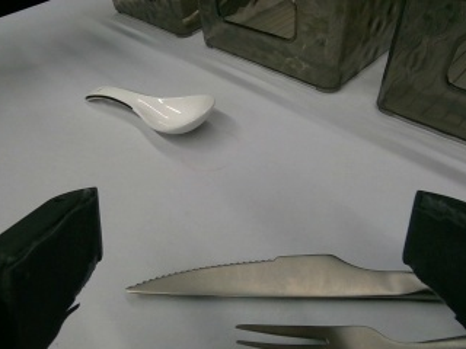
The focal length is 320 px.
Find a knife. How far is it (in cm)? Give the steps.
Position in the image: (310, 275)
Opposite edges: (283, 256), (283, 297)
Span in pixels = 297 - 256 = 41 px
Physical span: about 1.9 cm
Depth = focal length * physical span / span in pixels = 320 * 1.9 / 41 = 14.8 cm
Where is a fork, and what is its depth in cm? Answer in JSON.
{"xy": [328, 333], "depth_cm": 12.6}
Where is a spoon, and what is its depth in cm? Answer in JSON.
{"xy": [174, 115], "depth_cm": 22.2}
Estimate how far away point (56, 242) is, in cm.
6.7
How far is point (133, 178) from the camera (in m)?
0.204
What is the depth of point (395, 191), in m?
0.168
